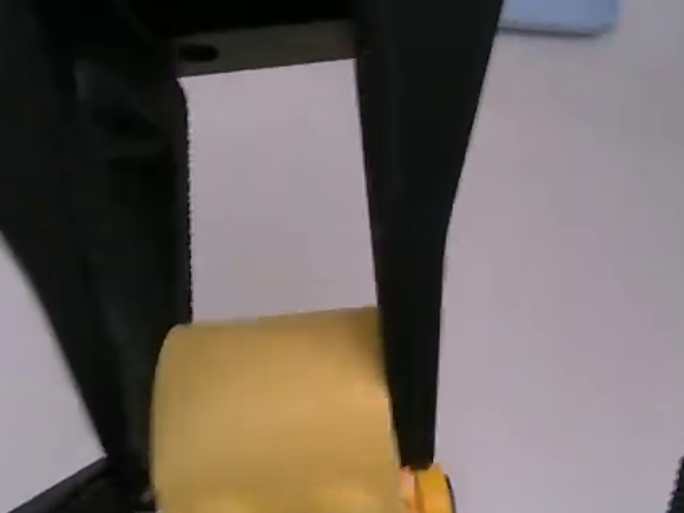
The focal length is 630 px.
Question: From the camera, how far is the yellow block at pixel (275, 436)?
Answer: In this image, the depth of the yellow block at pixel (275, 436) is roughly 82 mm.

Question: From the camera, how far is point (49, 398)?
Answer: In this image, the depth of point (49, 398) is roughly 314 mm.

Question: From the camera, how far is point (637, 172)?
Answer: In this image, the depth of point (637, 172) is roughly 389 mm.

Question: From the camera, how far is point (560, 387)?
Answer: In this image, the depth of point (560, 387) is roughly 317 mm.

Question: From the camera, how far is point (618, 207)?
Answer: In this image, the depth of point (618, 207) is roughly 375 mm.

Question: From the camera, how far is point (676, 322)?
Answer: In this image, the depth of point (676, 322) is roughly 336 mm.

